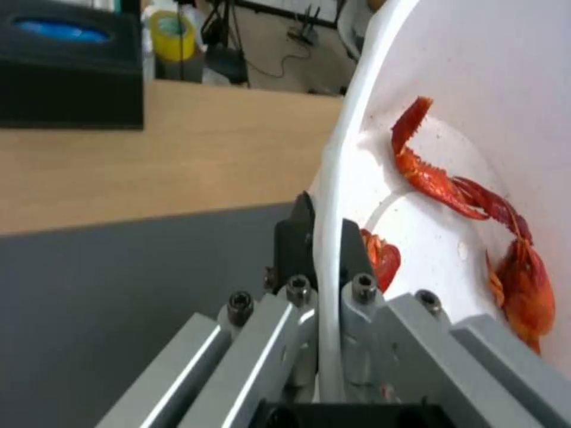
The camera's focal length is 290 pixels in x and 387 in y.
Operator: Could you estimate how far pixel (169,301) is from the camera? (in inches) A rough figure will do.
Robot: 15 inches
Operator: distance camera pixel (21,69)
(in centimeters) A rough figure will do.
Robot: 38 centimeters
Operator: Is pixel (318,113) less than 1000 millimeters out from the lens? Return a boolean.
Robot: true
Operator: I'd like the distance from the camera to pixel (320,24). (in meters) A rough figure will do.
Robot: 3.08 meters
